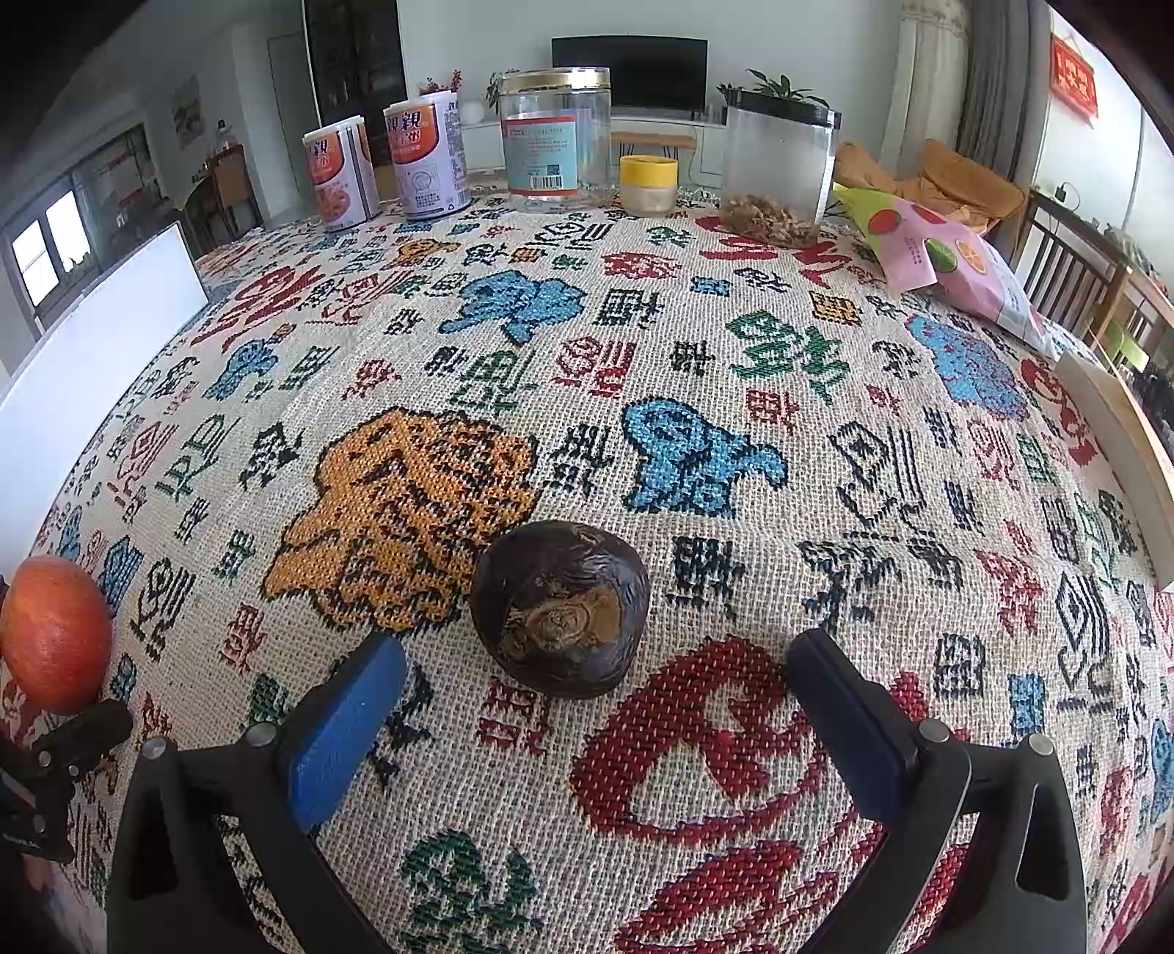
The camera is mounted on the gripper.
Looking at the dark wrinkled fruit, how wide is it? 1.5 inches
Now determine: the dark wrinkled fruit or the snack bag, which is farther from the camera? The snack bag
